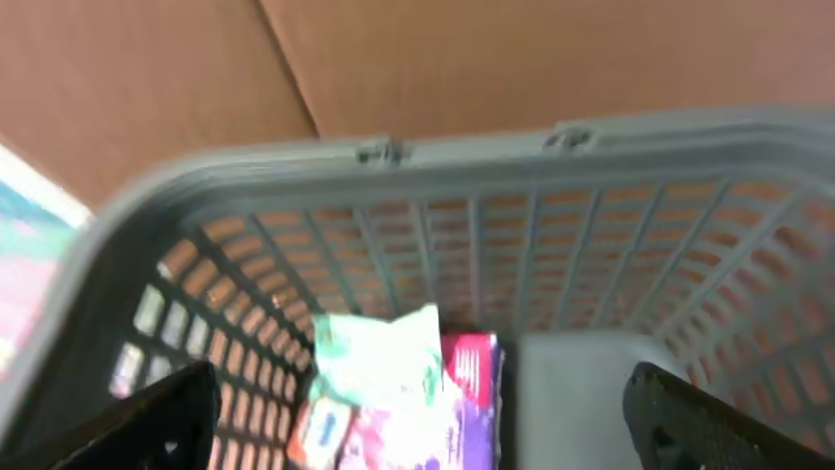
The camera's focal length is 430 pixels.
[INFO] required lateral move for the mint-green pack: Left.
